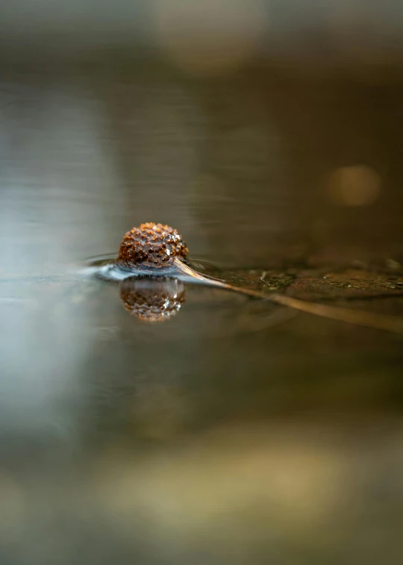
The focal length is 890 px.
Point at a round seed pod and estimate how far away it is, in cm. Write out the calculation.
Location: (151, 246)
Edge pixels: (119, 251), (185, 243)
Apparent size = √((185 - 119)² + (251 - 243)²) = 66 px
True size ≈ 2.4 cm
Distance from the camera = focal length × true size / apparent size = 890 × 2.4 / 66 = 32.4 cm
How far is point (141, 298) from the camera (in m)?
0.302
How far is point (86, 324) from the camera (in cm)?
28.4
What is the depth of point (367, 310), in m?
0.289
